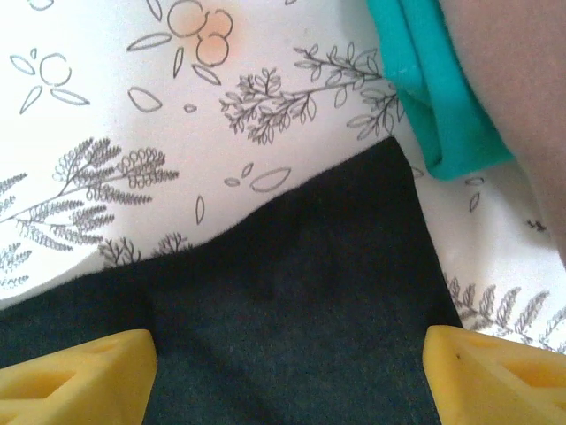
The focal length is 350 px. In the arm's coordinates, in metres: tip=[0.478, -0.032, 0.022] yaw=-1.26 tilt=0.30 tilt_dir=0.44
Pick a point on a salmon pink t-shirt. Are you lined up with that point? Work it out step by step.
Salmon pink t-shirt: pixel (522, 88)
Where the gripper would land: (290, 333)
Error right in the image ≈ 0.040 m
Error up in the image ≈ 0.061 m
Image right, in the arm's axes = (cos(yaw), sin(yaw)) = (cos(-1.26), sin(-1.26)) = (0.306, -0.952)
Image up, in the arm's axes = (-sin(yaw), cos(yaw)) = (0.952, 0.306)
Move = error right * image right + error up * image up = 0.040 * (0.306, -0.952) + 0.061 * (0.952, 0.306) = (0.070, -0.019) m
New position = tip + move = (0.478, -0.032) + (0.070, -0.019) = (0.548, -0.051) m
Distance to move = sqrt(0.070^2 + (-0.019)^2) = 0.073 m
Lined up (within 0.02 m)? 0.073 >= 0.02, so no
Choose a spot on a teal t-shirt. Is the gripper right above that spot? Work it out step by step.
Teal t-shirt: pixel (424, 80)
Where the gripper would land: (290, 333)
Error right in the image ≈ 0.028 m
Error up in the image ≈ 0.065 m
Image right, in the arm's axes = (cos(yaw), sin(yaw)) = (cos(-1.26), sin(-1.26)) = (0.306, -0.952)
Image up, in the arm's axes = (-sin(yaw), cos(yaw)) = (0.952, 0.306)
Move = error right * image right + error up * image up = 0.028 * (0.306, -0.952) + 0.065 * (0.952, 0.306) = (0.070, -0.007) m
New position = tip + move = (0.478, -0.032) + (0.070, -0.007) = (0.548, -0.039) m
Distance to move = sqrt(0.070^2 + (-0.007)^2) = 0.070 m
Lined up (within 0.02 m)? 0.070 >= 0.02, so no
